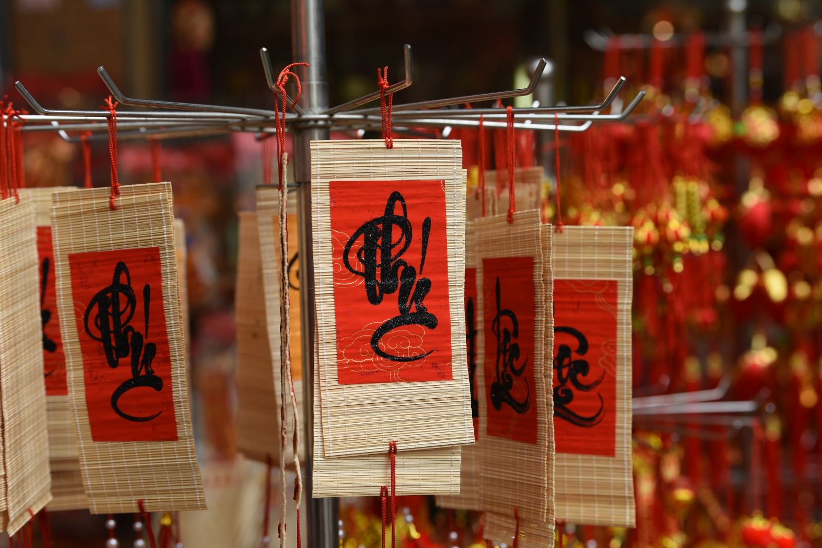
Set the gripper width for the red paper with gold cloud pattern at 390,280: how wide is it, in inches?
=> 3.2 in
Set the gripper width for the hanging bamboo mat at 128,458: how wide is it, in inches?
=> 3.4 in
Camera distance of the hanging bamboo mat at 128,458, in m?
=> 0.936 m
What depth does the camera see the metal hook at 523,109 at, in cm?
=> 94.1 cm
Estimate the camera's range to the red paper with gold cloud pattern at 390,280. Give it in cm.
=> 90.4 cm
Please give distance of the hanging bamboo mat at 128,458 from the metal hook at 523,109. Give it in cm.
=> 39.1 cm
